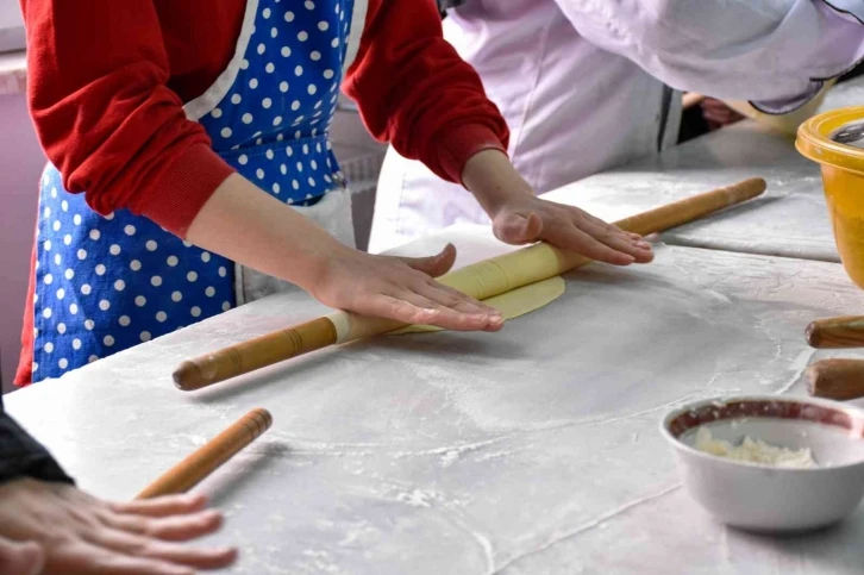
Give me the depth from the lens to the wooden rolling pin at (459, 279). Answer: Depth: 150.0 centimetres.
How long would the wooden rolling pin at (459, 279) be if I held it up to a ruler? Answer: Roughly 55.0 centimetres at its longest.
